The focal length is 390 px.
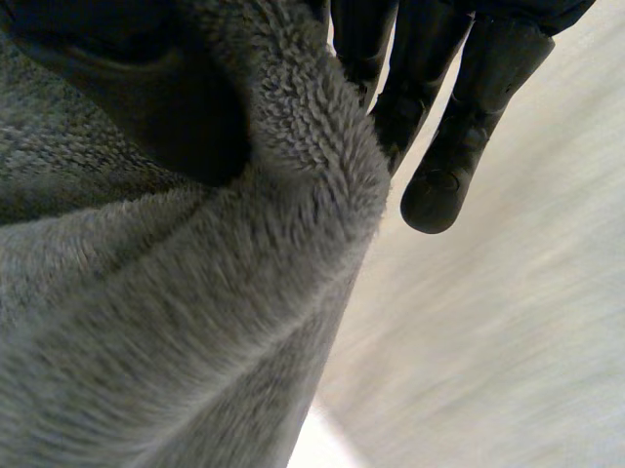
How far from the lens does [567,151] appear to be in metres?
0.462

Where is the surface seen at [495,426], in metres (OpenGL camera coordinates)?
(0.211, -0.221, -0.430)

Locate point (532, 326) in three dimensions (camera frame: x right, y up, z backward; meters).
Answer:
(0.256, -0.109, -0.436)

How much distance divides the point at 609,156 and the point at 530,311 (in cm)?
20.1

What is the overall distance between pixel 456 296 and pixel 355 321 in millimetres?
140

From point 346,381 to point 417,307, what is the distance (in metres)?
0.142

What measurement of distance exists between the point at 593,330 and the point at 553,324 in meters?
0.036

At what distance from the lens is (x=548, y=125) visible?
18.88 inches

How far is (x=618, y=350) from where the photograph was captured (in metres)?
0.394

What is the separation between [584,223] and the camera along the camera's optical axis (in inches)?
17.16

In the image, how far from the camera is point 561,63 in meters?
0.490

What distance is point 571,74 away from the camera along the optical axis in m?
0.480

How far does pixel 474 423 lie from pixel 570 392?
0.108 metres

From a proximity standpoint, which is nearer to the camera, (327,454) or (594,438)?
(594,438)

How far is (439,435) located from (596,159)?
37.5 centimetres

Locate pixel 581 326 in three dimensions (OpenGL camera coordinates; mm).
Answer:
(297, -104, -414)

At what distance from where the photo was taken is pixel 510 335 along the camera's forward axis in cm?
44.5

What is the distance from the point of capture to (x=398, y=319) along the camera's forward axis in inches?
20.22

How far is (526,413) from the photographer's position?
16.49 inches

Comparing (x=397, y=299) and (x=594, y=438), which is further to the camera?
(x=397, y=299)
